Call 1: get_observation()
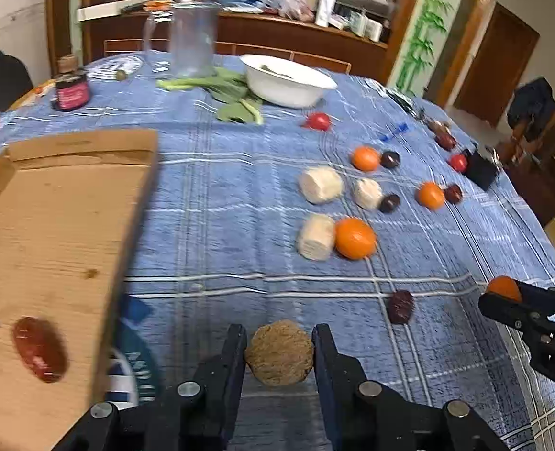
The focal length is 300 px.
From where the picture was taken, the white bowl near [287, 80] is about 364 millimetres away.
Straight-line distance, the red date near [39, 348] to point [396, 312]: 240 millimetres.
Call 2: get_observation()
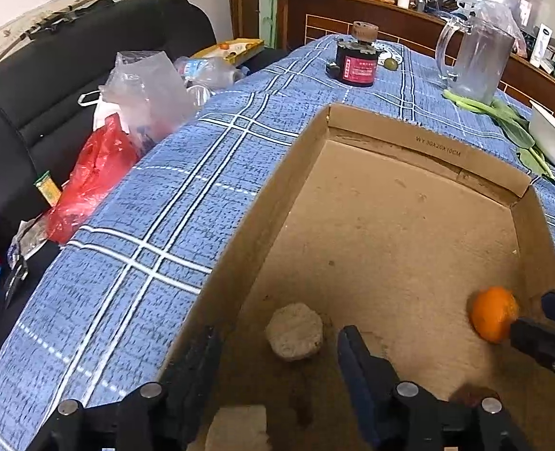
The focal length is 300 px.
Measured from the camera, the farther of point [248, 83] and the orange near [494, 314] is point [248, 83].
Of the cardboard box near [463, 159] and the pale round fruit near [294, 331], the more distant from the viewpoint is the cardboard box.
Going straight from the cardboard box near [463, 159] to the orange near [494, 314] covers 145 millimetres.
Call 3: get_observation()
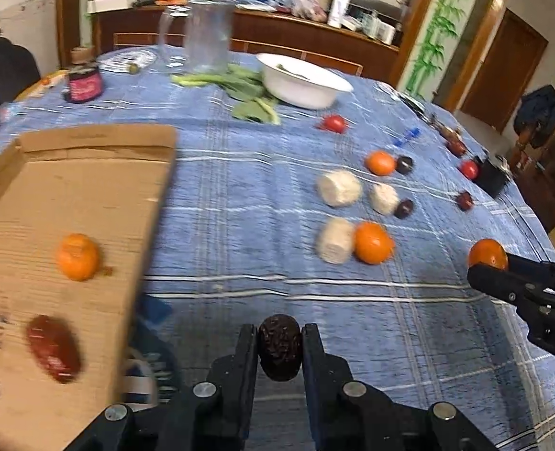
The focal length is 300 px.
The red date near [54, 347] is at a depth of 118 millimetres.
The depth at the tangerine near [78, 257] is 159 millimetres.
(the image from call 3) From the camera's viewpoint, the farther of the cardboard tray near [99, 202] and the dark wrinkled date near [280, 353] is the cardboard tray.
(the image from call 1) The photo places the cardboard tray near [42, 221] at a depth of 204 millimetres.
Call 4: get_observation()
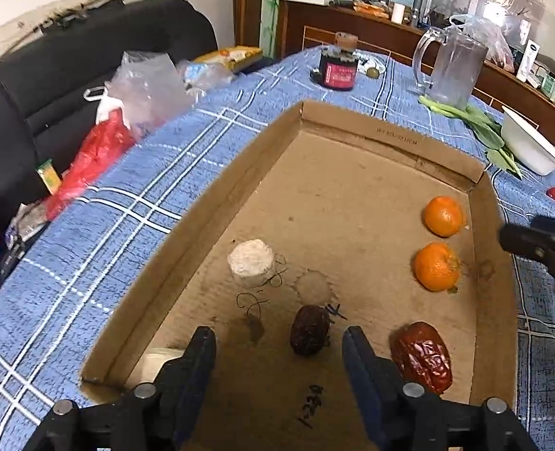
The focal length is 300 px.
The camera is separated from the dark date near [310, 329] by 142 millimetres.
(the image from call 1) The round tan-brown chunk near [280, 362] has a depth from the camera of 101 millimetres.
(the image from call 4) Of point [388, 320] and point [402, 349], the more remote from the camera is point [388, 320].
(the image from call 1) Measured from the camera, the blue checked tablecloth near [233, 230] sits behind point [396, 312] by 39 millimetres.
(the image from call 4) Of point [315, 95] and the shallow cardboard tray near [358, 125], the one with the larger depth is point [315, 95].
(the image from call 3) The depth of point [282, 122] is 378 millimetres.
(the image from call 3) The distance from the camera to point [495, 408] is 155 millimetres.
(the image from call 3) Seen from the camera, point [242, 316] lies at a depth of 184 millimetres.
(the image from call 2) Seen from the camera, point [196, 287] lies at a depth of 162 millimetres.
